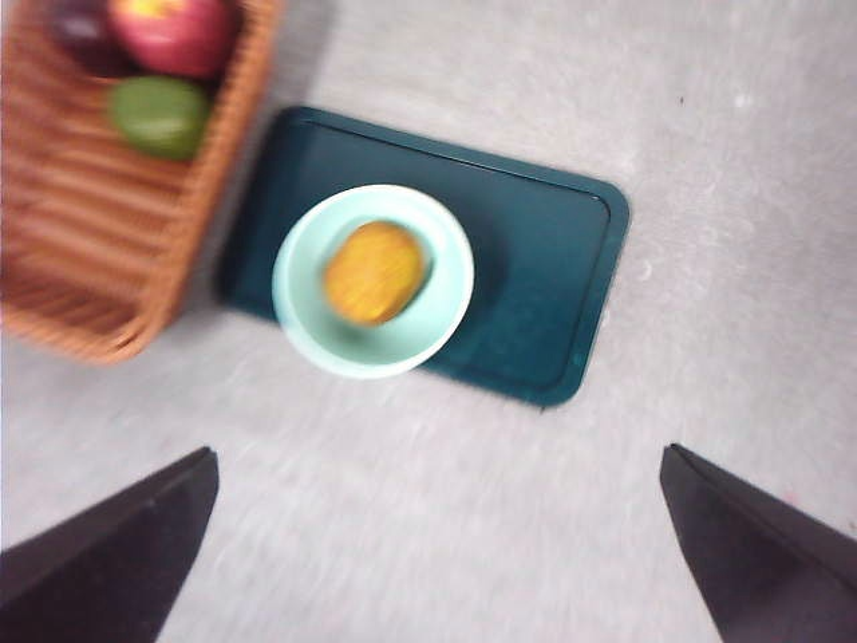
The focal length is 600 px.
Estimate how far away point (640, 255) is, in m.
0.41
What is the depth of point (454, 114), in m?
0.44
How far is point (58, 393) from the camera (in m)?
0.44
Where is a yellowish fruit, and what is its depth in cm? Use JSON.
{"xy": [158, 117], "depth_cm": 40.2}
